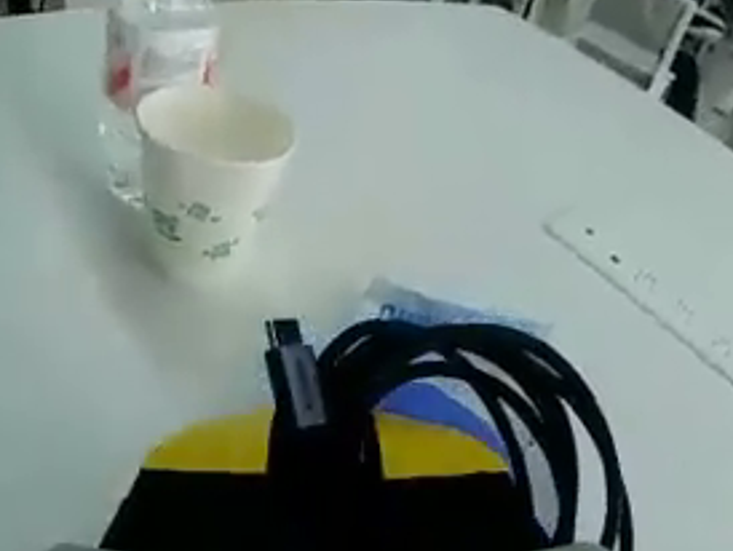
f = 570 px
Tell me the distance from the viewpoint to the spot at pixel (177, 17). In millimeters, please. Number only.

237

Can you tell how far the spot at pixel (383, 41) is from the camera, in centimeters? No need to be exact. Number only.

63

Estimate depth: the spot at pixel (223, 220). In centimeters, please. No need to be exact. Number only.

25

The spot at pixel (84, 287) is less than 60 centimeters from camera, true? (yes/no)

Yes.

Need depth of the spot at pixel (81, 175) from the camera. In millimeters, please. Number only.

310

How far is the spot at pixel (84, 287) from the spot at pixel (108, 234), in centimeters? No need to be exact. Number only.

4

